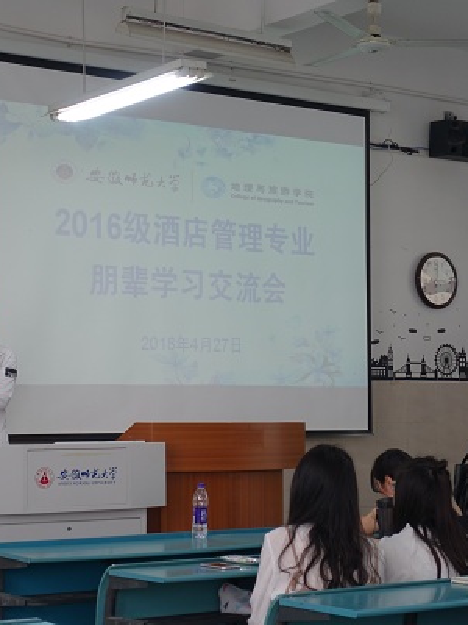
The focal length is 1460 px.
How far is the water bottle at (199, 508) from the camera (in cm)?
608.0
